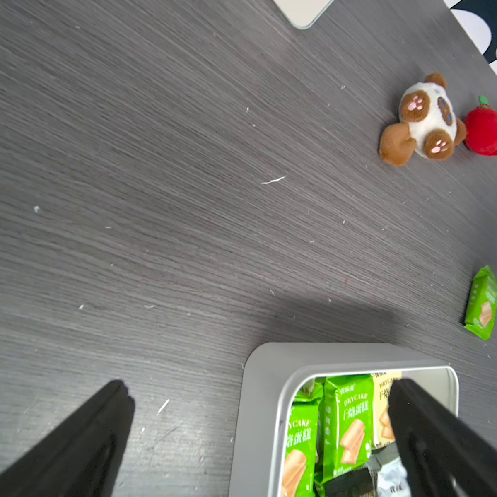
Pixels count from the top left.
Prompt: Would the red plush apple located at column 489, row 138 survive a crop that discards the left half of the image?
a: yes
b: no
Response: a

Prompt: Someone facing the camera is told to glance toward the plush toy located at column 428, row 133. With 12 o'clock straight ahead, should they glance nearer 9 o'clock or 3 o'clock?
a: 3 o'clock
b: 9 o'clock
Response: b

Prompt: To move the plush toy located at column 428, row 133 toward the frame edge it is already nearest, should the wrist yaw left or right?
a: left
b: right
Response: a

